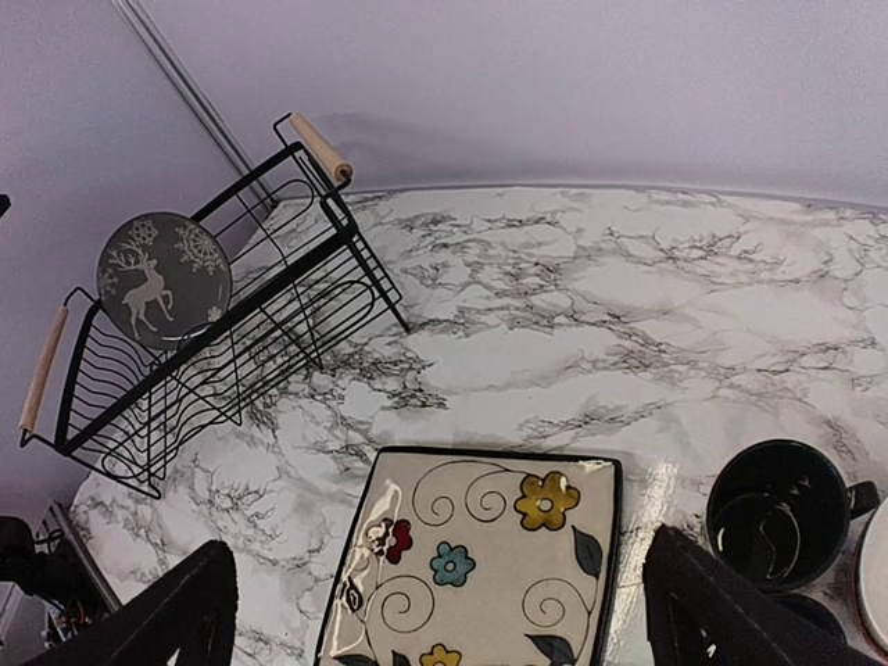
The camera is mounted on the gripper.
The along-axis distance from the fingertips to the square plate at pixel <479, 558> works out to 15.8 centimetres.
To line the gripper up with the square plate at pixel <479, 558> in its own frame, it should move 3.5 centimetres to the right and 20.9 centimetres down.
